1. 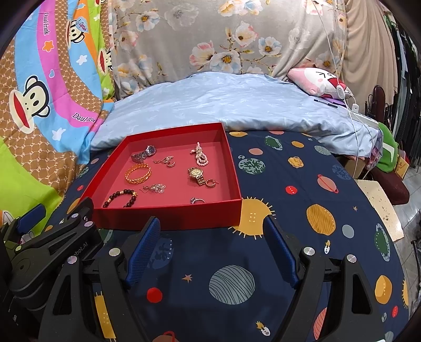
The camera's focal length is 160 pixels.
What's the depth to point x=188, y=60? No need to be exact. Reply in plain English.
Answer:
Depth: 36 in.
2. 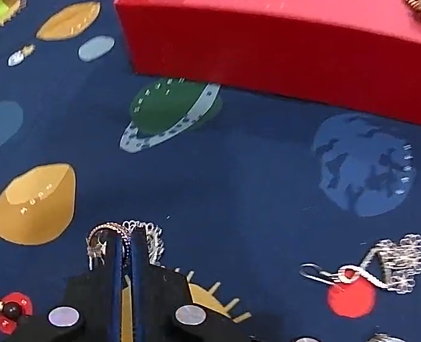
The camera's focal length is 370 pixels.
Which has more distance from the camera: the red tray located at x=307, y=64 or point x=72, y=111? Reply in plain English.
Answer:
It would be point x=72, y=111.
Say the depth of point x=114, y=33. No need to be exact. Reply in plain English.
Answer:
9 in.
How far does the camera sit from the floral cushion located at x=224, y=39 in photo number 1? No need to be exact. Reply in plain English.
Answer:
Maybe 31 in.
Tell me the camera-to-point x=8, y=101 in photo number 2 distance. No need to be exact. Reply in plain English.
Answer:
Its depth is about 8 in.
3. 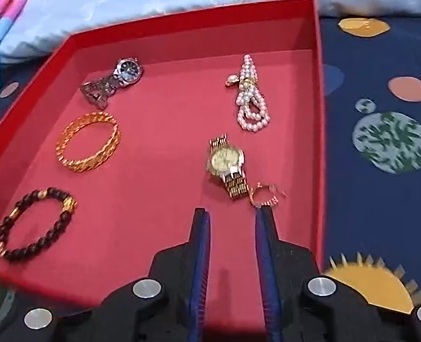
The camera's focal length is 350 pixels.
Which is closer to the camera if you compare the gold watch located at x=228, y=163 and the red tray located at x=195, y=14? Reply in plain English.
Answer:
That would be the gold watch.
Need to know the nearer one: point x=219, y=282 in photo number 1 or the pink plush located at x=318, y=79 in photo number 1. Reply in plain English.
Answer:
Point x=219, y=282 in photo number 1 is closer to the camera.
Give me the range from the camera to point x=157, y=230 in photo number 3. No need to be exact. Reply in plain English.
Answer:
Looks like 8 in.
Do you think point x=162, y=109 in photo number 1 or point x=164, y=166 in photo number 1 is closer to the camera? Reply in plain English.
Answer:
Point x=164, y=166 in photo number 1 sits closer.
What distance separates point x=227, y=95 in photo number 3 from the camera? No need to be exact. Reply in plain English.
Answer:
Point x=227, y=95 in photo number 3 sits about 11 in away.
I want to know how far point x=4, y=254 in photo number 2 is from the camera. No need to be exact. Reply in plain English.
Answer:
It's roughly 6 in from the lens.
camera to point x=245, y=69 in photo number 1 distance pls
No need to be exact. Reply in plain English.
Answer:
Looks like 38 in.
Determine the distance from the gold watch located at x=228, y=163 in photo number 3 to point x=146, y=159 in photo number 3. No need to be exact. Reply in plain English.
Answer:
Around 3 in, point to point.
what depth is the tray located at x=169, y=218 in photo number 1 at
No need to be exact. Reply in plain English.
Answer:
Approximately 7 in.
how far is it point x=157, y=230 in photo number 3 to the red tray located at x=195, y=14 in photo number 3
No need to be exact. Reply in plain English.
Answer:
They're about 7 in apart.
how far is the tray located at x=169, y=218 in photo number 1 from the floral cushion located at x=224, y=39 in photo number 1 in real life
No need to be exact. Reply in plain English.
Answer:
approx 45 in
